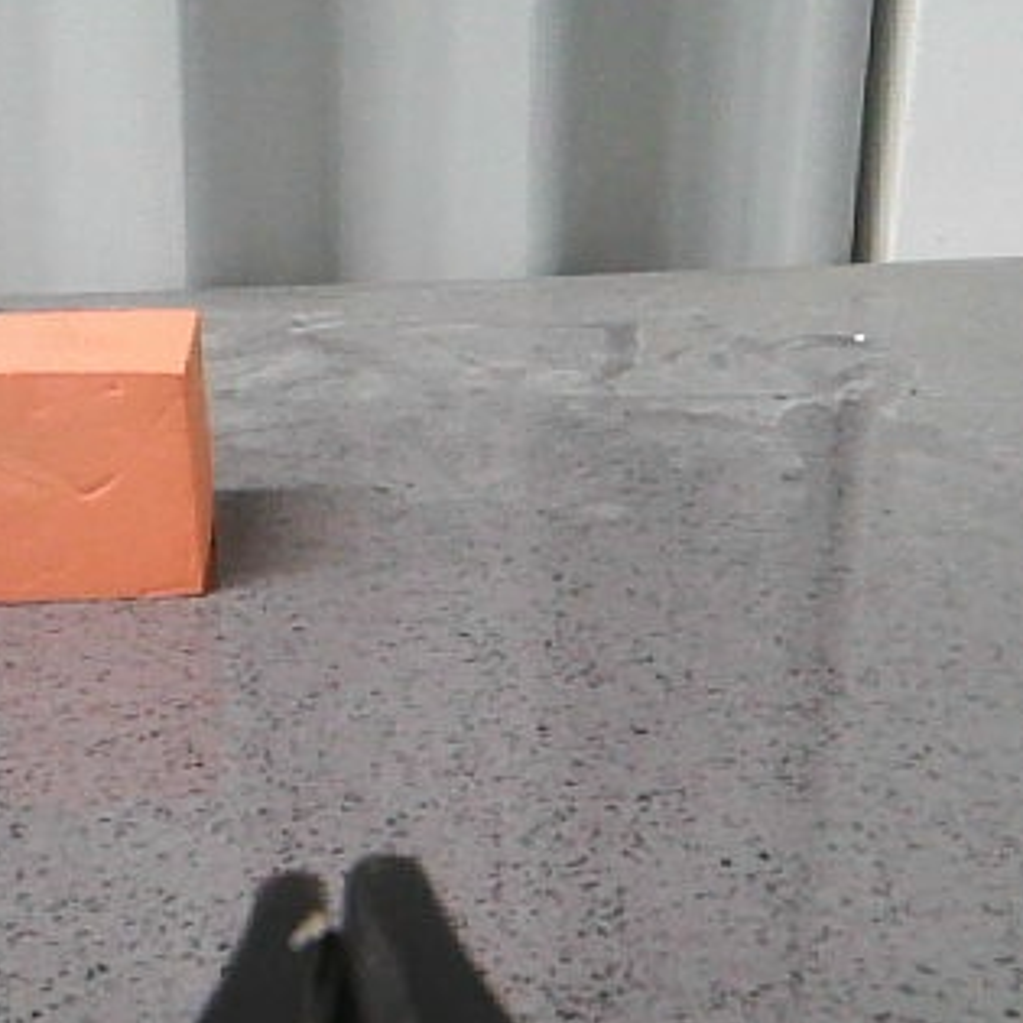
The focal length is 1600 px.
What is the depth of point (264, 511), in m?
0.470
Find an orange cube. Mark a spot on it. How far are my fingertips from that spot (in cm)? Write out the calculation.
Where the fingertips would meet: at (375, 989), depth ~ 11.7 cm
Orange cube: at (73, 407), depth ~ 39.6 cm
Forward = object depth - fingertip depth = 39.6 - 11.7 = 27.9 cm
Right of the fingertips ~ -6.8 cm
Down from the fingertips ~ -6.7 cm
Straight-line distance = sqrt(forward**2 + right**2 + down**2) = sqrt(27.9**2 + (-6.8)**2 + (-6.7)**2) = 29.5 cm
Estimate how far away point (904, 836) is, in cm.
30.2
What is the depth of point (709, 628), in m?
0.386
